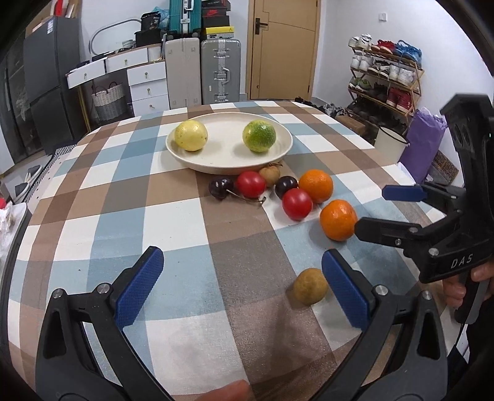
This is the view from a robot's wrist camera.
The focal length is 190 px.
[INFO] measured depth of the greener speckled fruit at 259,134 (metres): 0.252
[INFO] measured depth of the yellow-green fruit at 311,286 (metres): 0.116
[INFO] required jaw opening for the greener speckled fruit at 259,134 (metres): 0.047
